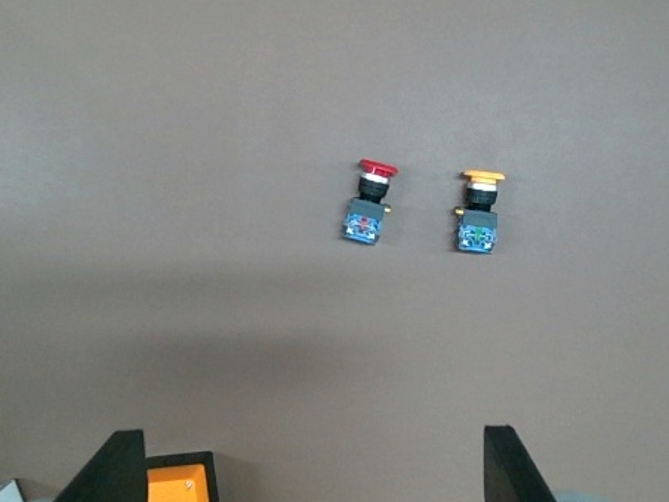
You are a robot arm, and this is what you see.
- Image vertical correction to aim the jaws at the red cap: Up.
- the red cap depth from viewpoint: 535 mm.
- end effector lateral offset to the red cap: Right: 37 mm.
